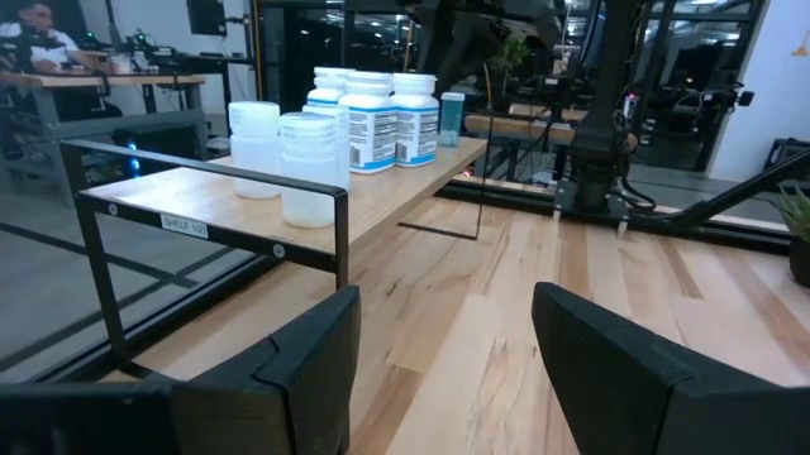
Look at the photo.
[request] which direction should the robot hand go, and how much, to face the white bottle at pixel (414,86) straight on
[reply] Left 6 mm / up 53 mm.
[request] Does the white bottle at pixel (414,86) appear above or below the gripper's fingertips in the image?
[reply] Above.
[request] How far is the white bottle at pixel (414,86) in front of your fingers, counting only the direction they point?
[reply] 296 mm.
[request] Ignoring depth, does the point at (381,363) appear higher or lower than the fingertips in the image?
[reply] Lower.
